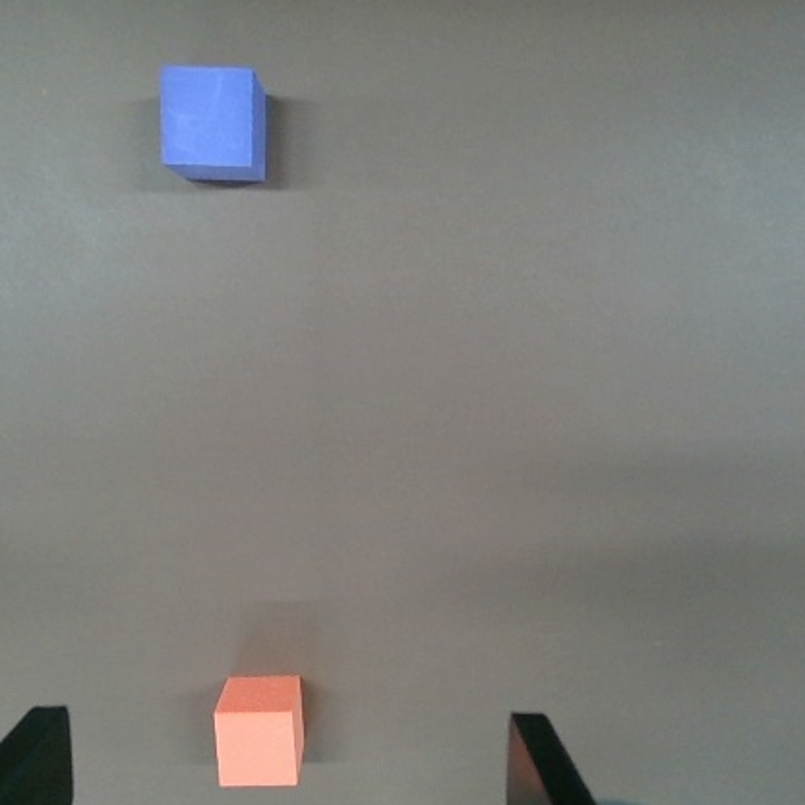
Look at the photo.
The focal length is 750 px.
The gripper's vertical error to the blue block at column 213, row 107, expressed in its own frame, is 24.4 cm up.
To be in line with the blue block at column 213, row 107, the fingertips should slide 7.1 cm to the left.
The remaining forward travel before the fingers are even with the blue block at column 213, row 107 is 34.7 cm.
